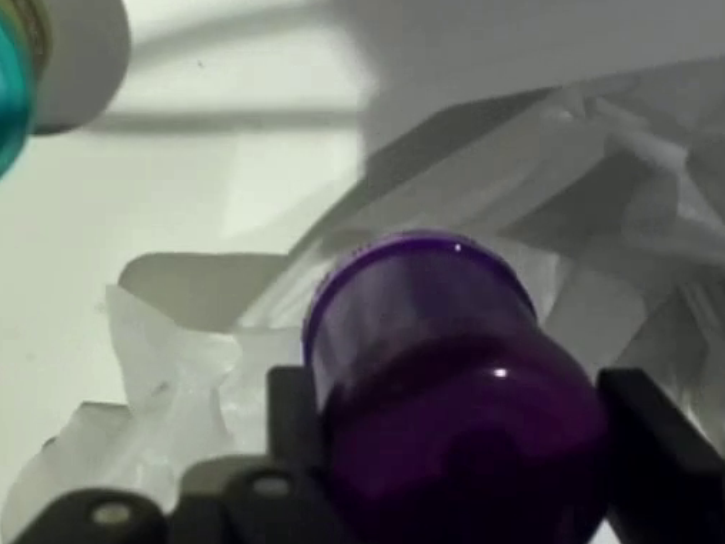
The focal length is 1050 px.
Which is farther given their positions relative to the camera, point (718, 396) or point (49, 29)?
point (718, 396)

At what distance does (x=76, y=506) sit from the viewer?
0.115 meters

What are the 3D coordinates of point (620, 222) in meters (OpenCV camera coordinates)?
(0.061, -0.012, 0.257)

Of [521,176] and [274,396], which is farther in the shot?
[521,176]

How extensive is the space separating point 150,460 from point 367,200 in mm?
89

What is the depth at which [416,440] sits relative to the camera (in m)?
0.151

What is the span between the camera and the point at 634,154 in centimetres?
22.0

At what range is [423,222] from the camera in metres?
0.232

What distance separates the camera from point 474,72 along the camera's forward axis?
0.267 metres

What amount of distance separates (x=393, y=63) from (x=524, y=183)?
0.192 ft

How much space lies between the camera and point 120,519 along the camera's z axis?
11.4cm

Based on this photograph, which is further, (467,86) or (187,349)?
(467,86)

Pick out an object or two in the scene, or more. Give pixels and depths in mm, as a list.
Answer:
- purple tub (451, 439): 152 mm

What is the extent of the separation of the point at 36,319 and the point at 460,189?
134 millimetres

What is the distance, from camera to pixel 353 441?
15.2 centimetres

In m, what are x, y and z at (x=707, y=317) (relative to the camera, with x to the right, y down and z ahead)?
(0.087, 0.012, 0.277)

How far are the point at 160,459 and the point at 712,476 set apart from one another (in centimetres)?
15.0

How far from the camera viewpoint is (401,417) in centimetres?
15.1
